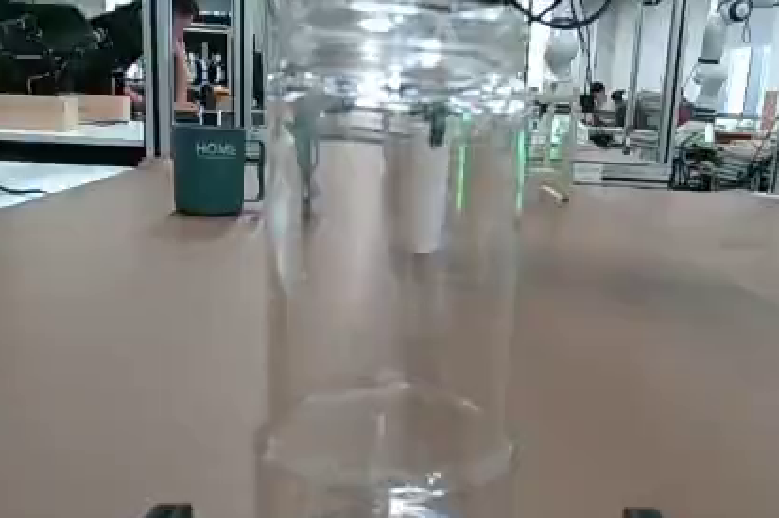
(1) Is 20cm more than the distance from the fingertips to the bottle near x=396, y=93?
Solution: Yes.
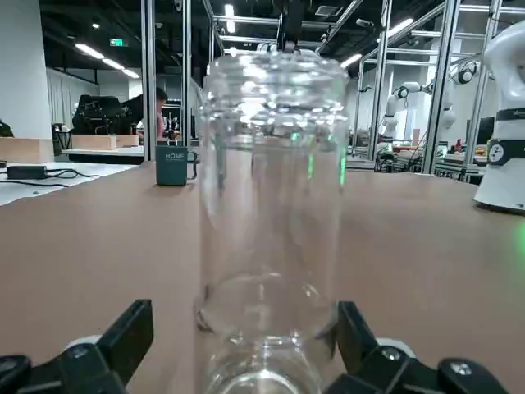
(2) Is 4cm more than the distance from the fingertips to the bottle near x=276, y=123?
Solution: No.
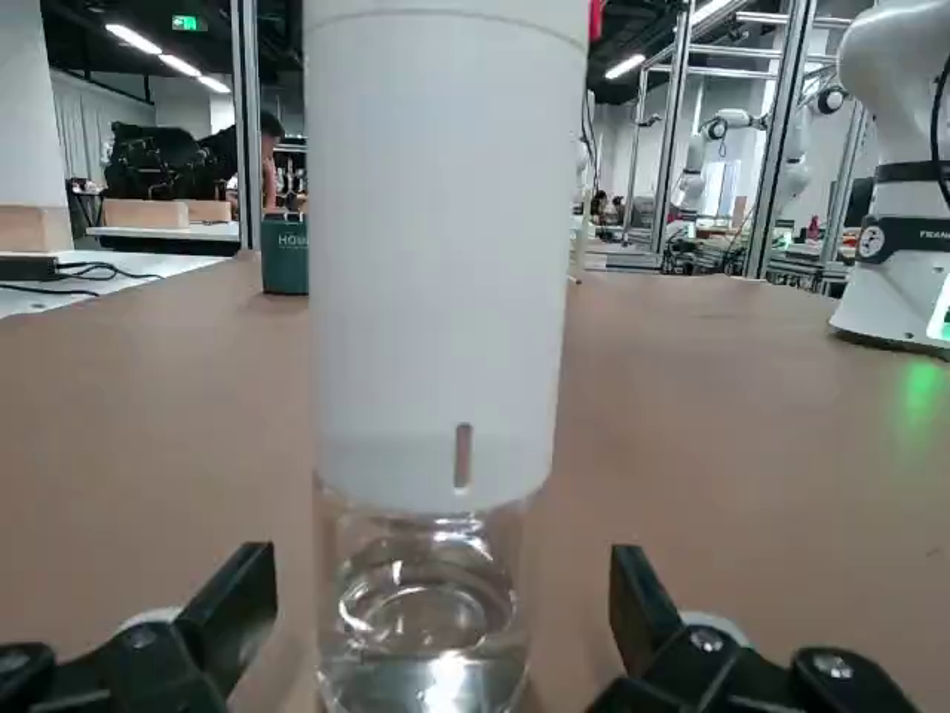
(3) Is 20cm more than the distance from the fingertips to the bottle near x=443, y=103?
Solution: Yes.
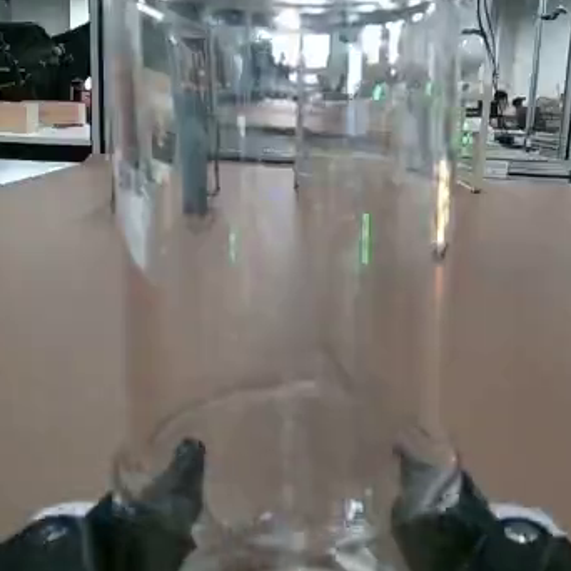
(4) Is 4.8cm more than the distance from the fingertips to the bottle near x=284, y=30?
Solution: No.
